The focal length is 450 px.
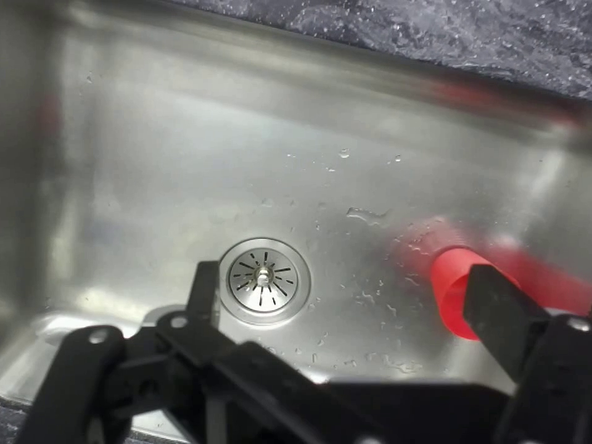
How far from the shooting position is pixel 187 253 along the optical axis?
20.62 inches

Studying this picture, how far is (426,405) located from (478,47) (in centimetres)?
28.9

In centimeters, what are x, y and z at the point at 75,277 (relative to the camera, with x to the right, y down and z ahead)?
(-27.1, 6.9, 53.7)

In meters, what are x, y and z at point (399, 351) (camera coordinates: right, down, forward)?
(0.124, 0.157, 0.556)

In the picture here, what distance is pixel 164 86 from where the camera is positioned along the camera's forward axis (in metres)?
0.461

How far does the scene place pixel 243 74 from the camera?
45.6 cm

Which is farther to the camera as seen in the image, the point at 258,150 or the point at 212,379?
the point at 258,150

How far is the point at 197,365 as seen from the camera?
9.7 cm

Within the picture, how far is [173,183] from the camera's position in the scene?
0.497 meters

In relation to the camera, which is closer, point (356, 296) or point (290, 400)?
point (290, 400)

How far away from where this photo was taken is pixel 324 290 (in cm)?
53.4

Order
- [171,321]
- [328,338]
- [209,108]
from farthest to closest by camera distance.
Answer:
[328,338], [209,108], [171,321]

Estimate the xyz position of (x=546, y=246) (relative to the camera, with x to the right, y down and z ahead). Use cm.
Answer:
(24.2, 2.4, 46.0)

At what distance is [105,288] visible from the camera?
541 millimetres

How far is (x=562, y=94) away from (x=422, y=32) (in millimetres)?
106

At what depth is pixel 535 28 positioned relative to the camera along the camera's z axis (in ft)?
1.030

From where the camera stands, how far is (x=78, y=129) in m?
0.477

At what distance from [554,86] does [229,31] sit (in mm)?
279

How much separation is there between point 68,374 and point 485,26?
1.064ft

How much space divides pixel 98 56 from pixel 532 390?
0.483 m

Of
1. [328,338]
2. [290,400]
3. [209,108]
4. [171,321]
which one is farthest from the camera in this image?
[328,338]

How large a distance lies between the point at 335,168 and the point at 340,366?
0.250 meters

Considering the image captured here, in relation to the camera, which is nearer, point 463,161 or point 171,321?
point 171,321
